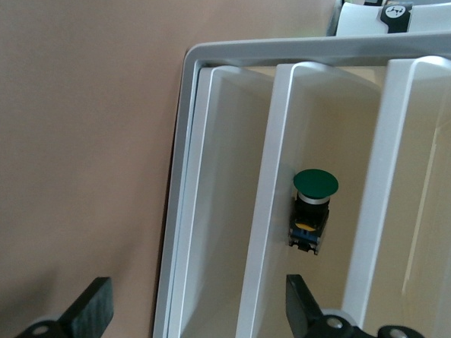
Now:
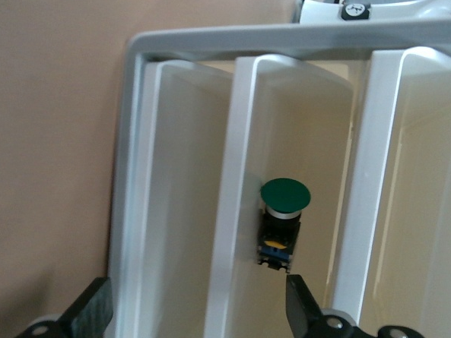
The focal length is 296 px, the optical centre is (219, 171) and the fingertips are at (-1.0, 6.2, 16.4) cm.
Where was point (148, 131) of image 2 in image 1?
[201, 126]
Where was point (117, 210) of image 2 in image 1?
[172, 196]
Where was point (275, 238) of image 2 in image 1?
[305, 221]
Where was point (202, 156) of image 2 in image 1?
[243, 150]
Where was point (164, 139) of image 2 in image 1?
[213, 134]
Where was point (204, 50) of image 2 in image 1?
[250, 58]
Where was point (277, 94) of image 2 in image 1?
[311, 95]
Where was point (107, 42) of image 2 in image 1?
[172, 52]
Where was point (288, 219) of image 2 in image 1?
[317, 205]
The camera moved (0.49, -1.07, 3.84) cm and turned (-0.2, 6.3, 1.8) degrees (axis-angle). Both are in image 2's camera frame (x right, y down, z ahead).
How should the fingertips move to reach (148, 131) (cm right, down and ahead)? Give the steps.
Same point in image 1: (201, 126)
Lens distortion: small
Corrected for the turn = (201, 126) rotated by (0.2, -6.3, -1.8) degrees = (167, 125)
Disparity in x = 167 - 148 = 19 px
Pixels from centre = 167 - 219 = -52 px
Depth = (focal length * move right - pixels from centre * move ahead) / disparity = (296 * 0.49 - (-52) * 3.84) / 19 = (145.04 - (-199.68)) / 19 = 344.72 / 19 = 18.1 cm
Right of the camera = (x - centre x) * depth / focal length = (148 - 219) * 18.1 / 296 = -4.3 cm
Down from the camera = (y - centre y) * depth / focal length = (131 - 171) * 18.1 / 296 = -2.4 cm
From the fingertips = (right, down, depth) - fingertips = (-4.3, -2.4, 18.1) - (-1.0, 6.2, 16.4) = (-3.3, -8.6, 1.7) cm
If I closed now, would that point be between the fingertips? no
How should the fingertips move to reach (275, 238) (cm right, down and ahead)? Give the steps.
Same point in image 1: (305, 221)
Lens distortion: small
Corrected for the turn = (305, 221) rotated by (0.2, -6.3, -1.8) degrees = (272, 217)
Disparity in y = 217 - 238 = -21 px
Pixels from centre = 217 - 171 = 46 px
Depth = (focal length * move down - pixels from centre * move ahead) / disparity = (296 * (-1.07) - 46 * 3.84) / (-21) = (-316.72 - 176.64) / (-21) = -493.36 / (-21) = 23.5 cm
Right of the camera = (x - centre x) * depth / focal length = (275 - 219) * 23.5 / 296 = 4.4 cm
Down from the camera = (y - centre y) * depth / focal length = (238 - 171) * 23.5 / 296 = 5.3 cm
From the fingertips = (right, down, depth) - fingertips = (4.4, 5.3, 23.5) - (-1.0, 6.2, 16.4) = (5.4, -0.9, 7.1) cm
If I closed now, would that point be between the fingertips? no
